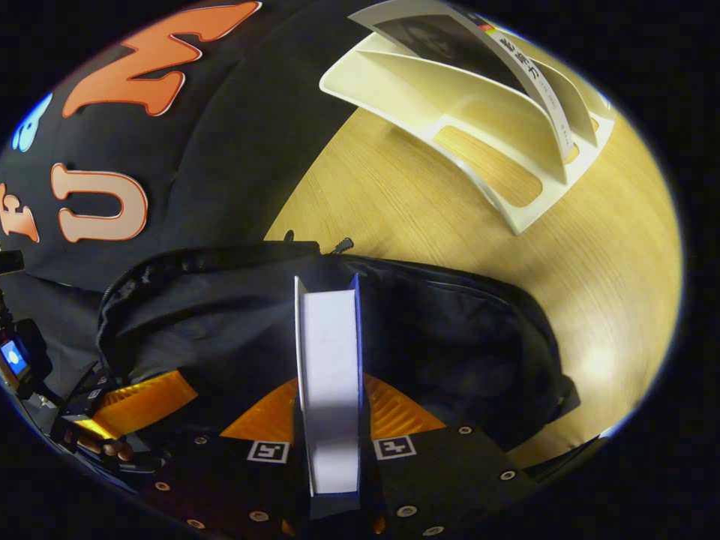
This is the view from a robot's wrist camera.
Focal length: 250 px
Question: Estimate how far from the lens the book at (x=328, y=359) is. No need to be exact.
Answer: about 13 cm

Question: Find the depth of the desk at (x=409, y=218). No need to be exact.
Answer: about 32 cm

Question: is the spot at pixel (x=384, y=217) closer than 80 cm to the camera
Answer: yes

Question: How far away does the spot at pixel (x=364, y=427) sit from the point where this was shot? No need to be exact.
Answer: about 8 cm

